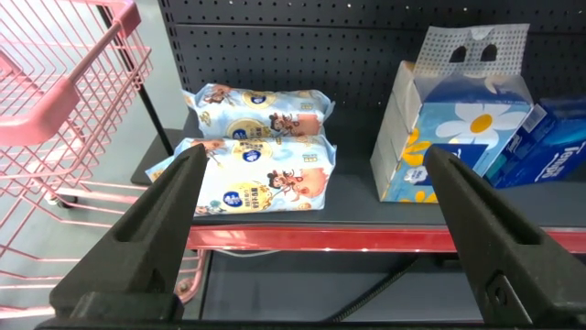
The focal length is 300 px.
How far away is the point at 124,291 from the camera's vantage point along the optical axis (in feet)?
0.211

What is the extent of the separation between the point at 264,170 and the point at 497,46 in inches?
12.70

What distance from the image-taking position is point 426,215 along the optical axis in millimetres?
478

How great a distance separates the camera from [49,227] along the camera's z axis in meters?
1.008

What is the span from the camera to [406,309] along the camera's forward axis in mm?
771

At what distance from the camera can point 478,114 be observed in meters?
0.358

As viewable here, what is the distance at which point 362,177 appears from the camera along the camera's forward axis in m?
0.525

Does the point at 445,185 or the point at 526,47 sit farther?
the point at 526,47

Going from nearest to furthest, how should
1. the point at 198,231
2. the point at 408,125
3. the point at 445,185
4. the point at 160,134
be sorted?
1. the point at 445,185
2. the point at 408,125
3. the point at 198,231
4. the point at 160,134

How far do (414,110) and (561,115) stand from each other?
23.2cm

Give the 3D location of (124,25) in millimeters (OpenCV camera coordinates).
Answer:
(-256, -217, 457)

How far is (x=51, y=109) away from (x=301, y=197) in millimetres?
312

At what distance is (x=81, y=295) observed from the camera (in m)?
0.063

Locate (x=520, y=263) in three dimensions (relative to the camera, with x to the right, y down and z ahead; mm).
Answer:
(55, 23, 72)

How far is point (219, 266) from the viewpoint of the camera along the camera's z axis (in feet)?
2.719

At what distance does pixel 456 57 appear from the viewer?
37.6cm

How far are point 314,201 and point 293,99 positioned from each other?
170mm

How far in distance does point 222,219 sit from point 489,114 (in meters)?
0.383

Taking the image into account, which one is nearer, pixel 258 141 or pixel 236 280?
pixel 258 141

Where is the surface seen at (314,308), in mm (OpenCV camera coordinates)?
(59, 364, 768)

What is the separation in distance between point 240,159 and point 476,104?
29.7 cm

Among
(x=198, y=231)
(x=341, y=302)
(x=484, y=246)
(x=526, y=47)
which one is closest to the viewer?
(x=484, y=246)

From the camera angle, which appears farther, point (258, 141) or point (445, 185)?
point (258, 141)
